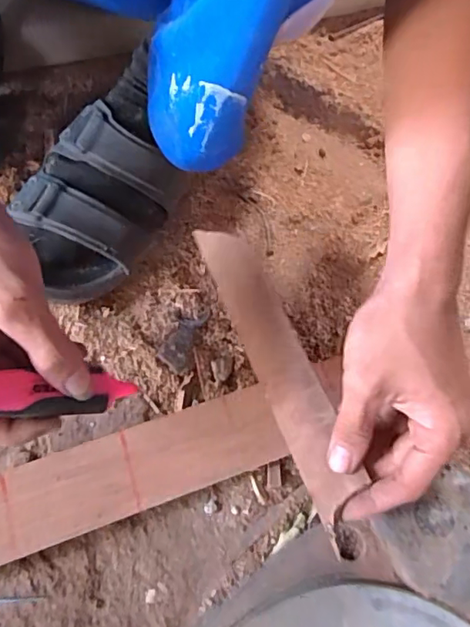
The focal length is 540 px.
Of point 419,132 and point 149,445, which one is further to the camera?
point 149,445

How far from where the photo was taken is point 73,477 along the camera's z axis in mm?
360

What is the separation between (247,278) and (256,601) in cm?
20.8

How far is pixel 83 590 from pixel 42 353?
0.18m

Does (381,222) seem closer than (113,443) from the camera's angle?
No

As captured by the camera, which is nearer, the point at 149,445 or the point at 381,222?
the point at 149,445

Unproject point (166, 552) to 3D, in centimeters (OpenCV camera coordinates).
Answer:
(-4.5, 15.5, 36.4)

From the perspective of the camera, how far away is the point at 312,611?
32.3 cm

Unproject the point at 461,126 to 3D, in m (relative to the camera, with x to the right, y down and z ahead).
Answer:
(0.122, -0.101, 0.287)

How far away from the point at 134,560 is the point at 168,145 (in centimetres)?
26.5

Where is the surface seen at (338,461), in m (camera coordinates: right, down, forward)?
(0.060, 0.085, 0.326)

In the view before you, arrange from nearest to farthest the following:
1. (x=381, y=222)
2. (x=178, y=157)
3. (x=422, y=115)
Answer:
(x=422, y=115) → (x=178, y=157) → (x=381, y=222)

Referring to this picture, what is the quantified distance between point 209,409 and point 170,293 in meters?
0.10

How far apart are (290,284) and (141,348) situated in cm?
14.0

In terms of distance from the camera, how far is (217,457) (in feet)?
1.24

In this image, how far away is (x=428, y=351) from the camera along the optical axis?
29.0 centimetres

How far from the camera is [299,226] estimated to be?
48.1 centimetres

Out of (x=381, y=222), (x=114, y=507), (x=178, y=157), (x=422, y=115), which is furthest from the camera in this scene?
(x=381, y=222)

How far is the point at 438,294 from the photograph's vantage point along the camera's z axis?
29.4cm

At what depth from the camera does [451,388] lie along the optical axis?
291 mm

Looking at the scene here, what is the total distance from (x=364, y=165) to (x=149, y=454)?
13.34 inches

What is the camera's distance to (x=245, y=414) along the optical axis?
0.39 metres

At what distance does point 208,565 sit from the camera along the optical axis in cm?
36.5
